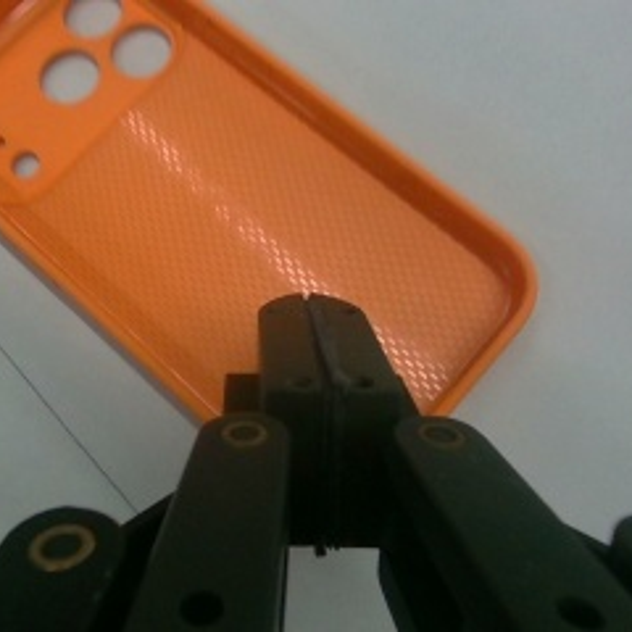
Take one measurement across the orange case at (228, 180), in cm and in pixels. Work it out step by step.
Physical span ≈ 7.9 cm
Opposite edges: (108, 331), (306, 84)
Apparent span = √((306 − 108)² + (331 − 84)²) = 317 px
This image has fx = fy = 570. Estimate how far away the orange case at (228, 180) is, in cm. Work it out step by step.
Depth = focal length × physical span ÷ apparent span = 570 × 7.9 ÷ 317 = 14.2 cm
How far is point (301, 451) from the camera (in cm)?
7.7
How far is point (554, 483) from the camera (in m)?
0.123
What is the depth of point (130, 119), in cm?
15.0
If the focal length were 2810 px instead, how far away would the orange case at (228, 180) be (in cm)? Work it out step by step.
Depth = focal length × physical span ÷ apparent span = 2810 × 7.9 ÷ 317 = 70.0 cm
